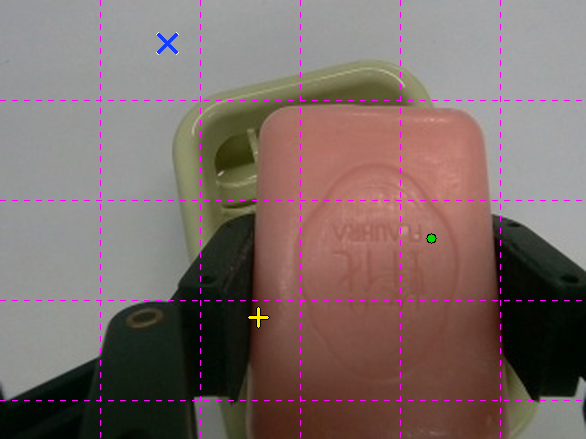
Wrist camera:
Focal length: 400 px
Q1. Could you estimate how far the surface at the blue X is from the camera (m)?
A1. 0.177m

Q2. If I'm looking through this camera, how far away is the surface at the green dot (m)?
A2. 0.077m

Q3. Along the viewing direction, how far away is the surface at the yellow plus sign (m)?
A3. 0.080m

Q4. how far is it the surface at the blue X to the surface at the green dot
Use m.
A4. 0.152m

